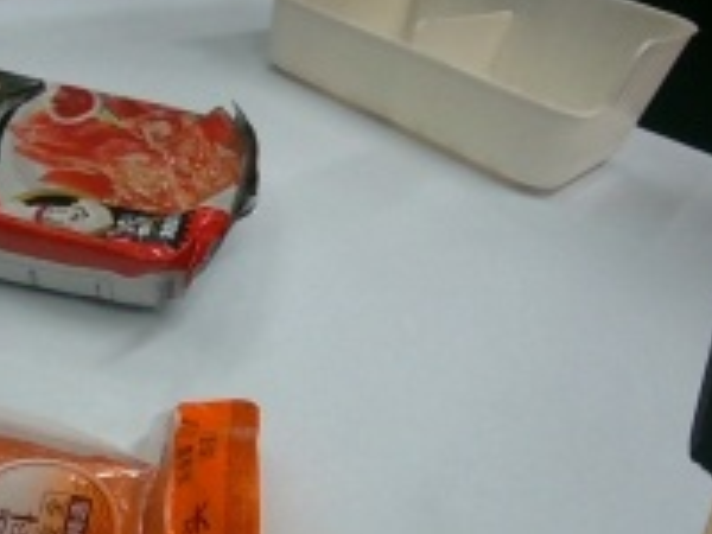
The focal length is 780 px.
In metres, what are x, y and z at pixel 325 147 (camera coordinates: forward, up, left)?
(0.429, 0.065, 0.018)

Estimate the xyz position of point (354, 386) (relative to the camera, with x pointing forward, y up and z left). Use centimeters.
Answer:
(26.5, -4.1, 0.1)

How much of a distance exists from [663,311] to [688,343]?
23 mm

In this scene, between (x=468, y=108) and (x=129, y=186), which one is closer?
(x=129, y=186)

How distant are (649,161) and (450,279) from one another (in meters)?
0.268

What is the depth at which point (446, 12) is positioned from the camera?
22.13 inches

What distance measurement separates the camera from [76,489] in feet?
0.542

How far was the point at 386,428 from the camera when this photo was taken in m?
0.252

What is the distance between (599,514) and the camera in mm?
248

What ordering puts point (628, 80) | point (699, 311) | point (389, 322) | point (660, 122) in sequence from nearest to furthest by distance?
point (389, 322), point (699, 311), point (628, 80), point (660, 122)

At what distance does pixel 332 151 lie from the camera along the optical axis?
0.428 metres

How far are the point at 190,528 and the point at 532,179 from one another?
0.319 metres

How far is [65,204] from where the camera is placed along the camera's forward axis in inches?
10.36

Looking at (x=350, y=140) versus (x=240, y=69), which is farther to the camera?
(x=240, y=69)

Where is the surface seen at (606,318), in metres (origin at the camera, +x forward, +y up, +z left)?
(0.352, -0.023, -0.108)

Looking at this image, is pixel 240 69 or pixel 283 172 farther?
pixel 240 69

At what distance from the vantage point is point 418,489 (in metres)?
0.233

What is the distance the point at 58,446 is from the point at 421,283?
7.29 inches

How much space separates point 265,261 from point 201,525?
0.155m

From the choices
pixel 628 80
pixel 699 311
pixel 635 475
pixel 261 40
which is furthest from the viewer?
pixel 261 40

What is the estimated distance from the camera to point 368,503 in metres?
0.223

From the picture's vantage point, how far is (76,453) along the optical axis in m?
0.179

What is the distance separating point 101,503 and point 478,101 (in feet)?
1.082
